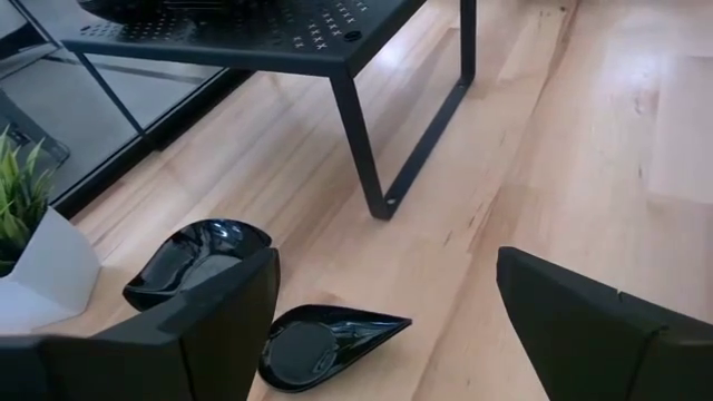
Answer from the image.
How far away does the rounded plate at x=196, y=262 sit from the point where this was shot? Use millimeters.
272 mm

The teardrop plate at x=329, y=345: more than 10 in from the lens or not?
no

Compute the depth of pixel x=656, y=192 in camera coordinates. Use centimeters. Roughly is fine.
25 cm

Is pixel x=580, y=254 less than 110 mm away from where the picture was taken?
no

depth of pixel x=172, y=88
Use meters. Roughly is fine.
0.50 m

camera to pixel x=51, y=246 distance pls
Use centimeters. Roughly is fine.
27 cm

